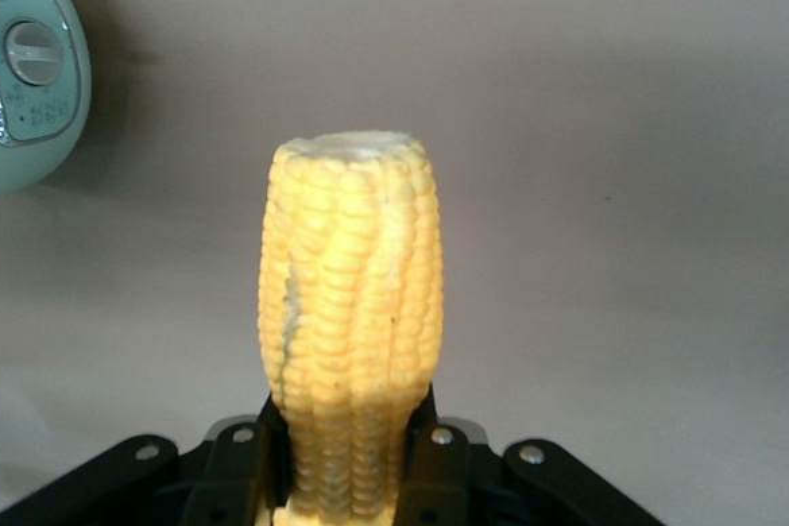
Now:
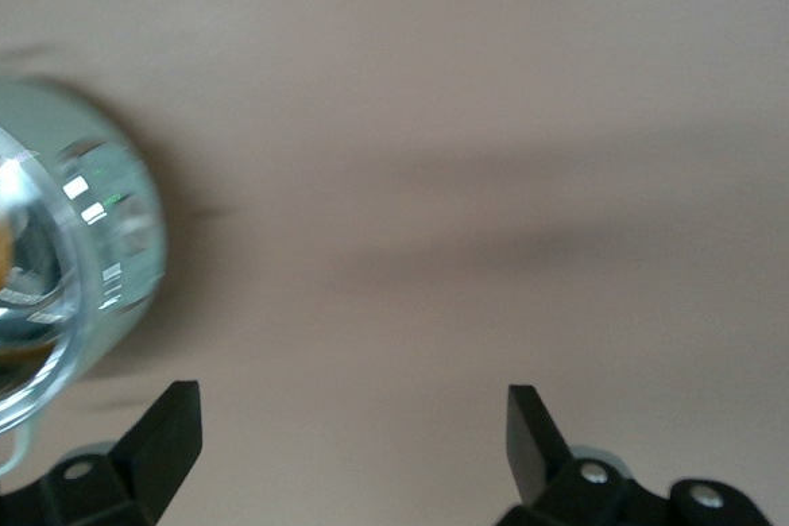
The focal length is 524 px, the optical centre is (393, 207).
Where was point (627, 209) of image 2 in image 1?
[608, 140]
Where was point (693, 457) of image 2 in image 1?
[620, 410]
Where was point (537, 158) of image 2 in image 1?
[511, 59]
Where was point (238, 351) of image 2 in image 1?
[169, 207]
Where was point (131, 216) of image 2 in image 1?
[28, 45]
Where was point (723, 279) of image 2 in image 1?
[703, 241]
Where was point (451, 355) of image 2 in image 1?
hidden
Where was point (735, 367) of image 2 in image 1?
[691, 335]
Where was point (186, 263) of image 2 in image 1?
[120, 108]
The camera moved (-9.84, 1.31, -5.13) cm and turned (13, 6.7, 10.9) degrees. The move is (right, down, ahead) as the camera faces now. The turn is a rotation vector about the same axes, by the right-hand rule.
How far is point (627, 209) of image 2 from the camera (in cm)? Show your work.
Same point in image 1: (608, 140)
Lens distortion: small
Corrected for the turn = (608, 140) rotated by (-13, -6.7, -10.9) degrees = (533, 227)
Parallax in x = 533 − 627 = -94 px
Pixels from centre = 533 − 393 = 140 px
Depth = (focal length × move right − pixels from centre × move ahead) ÷ parallax = (524 × (-9.84) − 140 × (-5.13)) ÷ (-94) = (-5156.16 − (-718.2)) ÷ (-94) = -4437.96 ÷ (-94) = 47.2 cm
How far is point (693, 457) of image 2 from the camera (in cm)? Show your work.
Same point in image 1: (620, 410)
Lens distortion: small
Corrected for the turn = (620, 410) rotated by (-13, -6.7, -10.9) degrees = (618, 501)
Parallax in x = 618 − 693 = -75 px
Pixels from centre = 618 − 393 = 225 px
Depth = (focal length × move right − pixels from centre × move ahead) ÷ parallax = (524 × (-9.84) − 225 × (-5.13)) ÷ (-75) = (-5156.16 − (-1154.25)) ÷ (-75) = -4001.91 ÷ (-75) = 53.4 cm
